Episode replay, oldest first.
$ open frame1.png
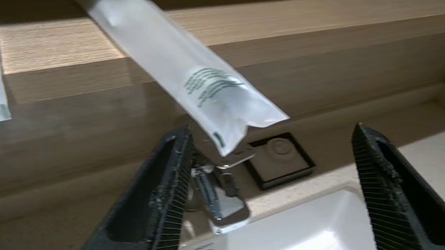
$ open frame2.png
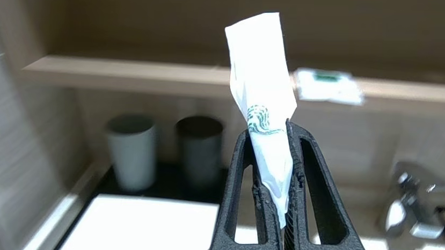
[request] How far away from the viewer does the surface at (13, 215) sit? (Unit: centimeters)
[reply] 47.4 cm
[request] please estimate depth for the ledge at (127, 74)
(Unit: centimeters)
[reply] 46.8 cm
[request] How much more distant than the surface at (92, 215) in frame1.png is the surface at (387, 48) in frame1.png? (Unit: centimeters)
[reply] 11.6 cm
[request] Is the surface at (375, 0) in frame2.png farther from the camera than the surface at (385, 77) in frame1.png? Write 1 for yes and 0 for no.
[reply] 0
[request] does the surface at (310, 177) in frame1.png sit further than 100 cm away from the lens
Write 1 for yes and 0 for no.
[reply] 0
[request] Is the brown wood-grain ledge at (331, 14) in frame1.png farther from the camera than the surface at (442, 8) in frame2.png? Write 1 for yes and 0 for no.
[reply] 0
